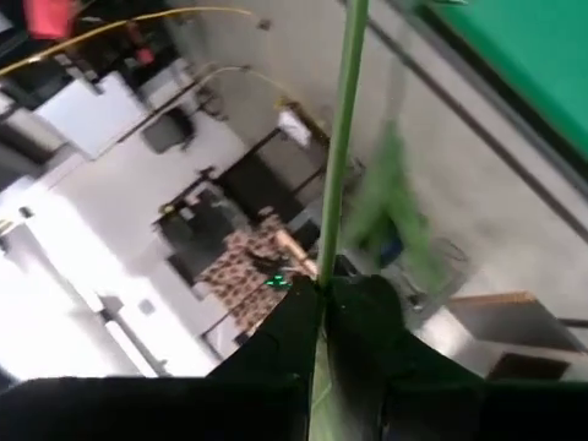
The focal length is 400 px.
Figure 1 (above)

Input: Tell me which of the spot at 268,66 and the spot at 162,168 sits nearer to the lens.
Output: the spot at 268,66
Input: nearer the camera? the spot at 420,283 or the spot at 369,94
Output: the spot at 369,94
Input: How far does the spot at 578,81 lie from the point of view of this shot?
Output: 0.33 metres
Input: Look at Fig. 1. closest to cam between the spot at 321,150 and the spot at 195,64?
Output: the spot at 321,150
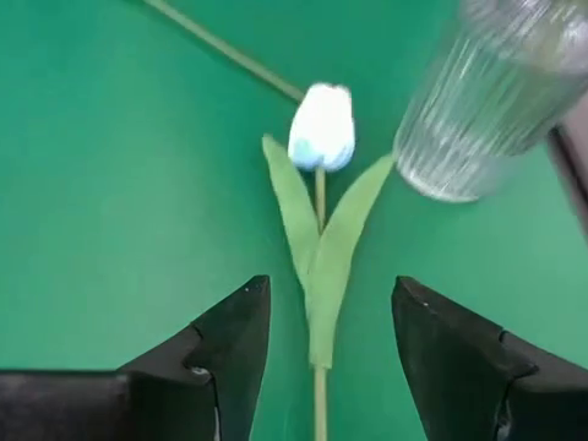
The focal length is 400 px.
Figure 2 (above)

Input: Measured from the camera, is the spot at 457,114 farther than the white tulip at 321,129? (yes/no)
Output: no
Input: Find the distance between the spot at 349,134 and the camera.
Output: 0.21 metres
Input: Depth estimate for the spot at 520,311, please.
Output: 0.19 metres
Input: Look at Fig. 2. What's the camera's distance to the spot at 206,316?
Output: 0.08 metres
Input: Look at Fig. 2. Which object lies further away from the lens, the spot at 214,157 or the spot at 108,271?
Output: the spot at 214,157
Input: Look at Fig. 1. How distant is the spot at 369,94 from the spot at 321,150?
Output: 0.94 metres
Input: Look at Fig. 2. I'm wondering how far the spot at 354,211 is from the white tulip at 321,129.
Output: 0.04 metres
